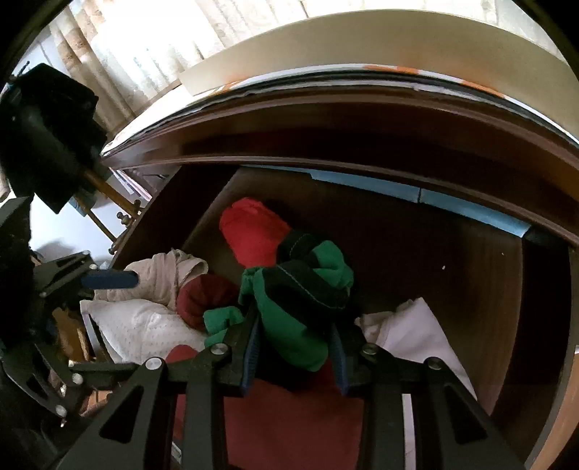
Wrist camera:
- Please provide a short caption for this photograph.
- Gripper reaching into a drawer of clothing
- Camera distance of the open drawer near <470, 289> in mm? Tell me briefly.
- Relative to the camera, the open drawer near <470, 289> sits at a depth of 142mm.
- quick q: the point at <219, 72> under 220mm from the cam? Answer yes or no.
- yes
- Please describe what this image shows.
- Black gripper fingers are positioned over a green and black piece of fabric in an open dark brown drawer that also holds red, white and beige fabric items.
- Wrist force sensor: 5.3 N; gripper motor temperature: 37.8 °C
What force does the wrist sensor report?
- 5.3 N
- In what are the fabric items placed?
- They are placed in an open dark brown drawer.
